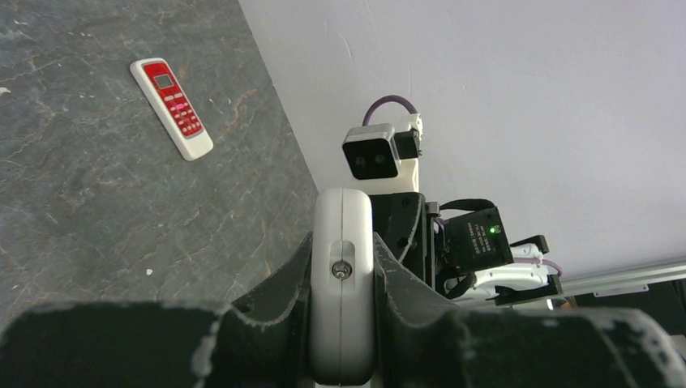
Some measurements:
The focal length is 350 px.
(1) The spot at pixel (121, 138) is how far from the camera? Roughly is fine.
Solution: Approximately 0.39 m
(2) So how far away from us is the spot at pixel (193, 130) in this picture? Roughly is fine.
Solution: Approximately 0.47 m
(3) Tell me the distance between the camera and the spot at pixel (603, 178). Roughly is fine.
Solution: Approximately 0.69 m
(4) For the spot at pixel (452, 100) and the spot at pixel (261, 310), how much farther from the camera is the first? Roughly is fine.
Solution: Approximately 0.65 m
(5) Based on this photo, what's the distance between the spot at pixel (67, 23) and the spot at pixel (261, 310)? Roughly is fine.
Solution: Approximately 0.45 m
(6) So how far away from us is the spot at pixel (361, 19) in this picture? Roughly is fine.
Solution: Approximately 0.73 m
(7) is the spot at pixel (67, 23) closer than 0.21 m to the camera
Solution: No
